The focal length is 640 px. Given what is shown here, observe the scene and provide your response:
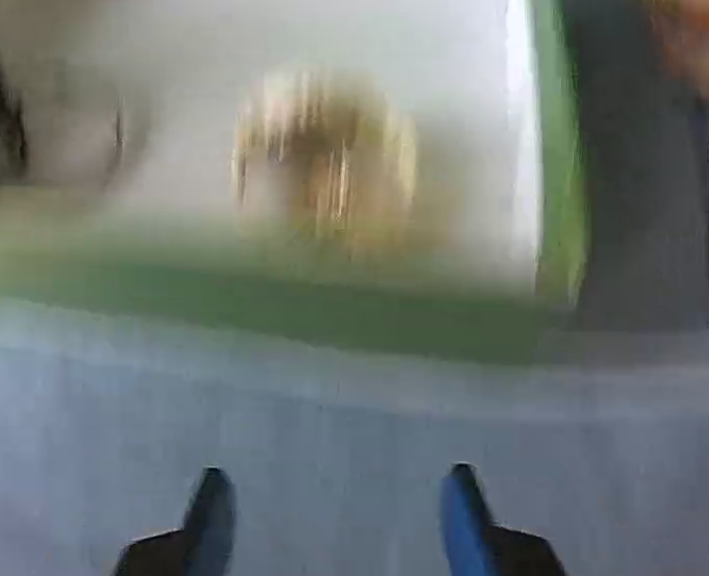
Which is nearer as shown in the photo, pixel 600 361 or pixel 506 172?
pixel 600 361

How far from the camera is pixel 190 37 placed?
0.279 meters

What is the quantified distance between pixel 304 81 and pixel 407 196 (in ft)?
0.172

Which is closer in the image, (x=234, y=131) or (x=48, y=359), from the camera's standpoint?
(x=48, y=359)

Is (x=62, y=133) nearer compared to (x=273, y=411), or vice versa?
(x=273, y=411)

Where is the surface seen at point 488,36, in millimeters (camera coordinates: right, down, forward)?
(63, -119, 280)

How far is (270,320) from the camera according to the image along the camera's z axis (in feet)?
0.590

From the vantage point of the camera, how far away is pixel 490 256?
0.218 metres

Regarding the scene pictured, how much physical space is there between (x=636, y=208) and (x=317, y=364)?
0.136 metres

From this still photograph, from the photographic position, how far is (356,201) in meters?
0.213

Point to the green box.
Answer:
(184, 281)

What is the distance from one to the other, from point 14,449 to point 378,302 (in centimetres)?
13.4

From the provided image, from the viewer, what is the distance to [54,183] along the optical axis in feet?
0.775

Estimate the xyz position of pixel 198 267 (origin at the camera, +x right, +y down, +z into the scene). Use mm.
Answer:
(-39, -5, 156)

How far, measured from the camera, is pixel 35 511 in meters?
0.178

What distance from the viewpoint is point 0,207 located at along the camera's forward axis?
22.8cm

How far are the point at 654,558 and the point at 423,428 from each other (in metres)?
0.087

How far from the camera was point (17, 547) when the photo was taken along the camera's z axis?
0.172m
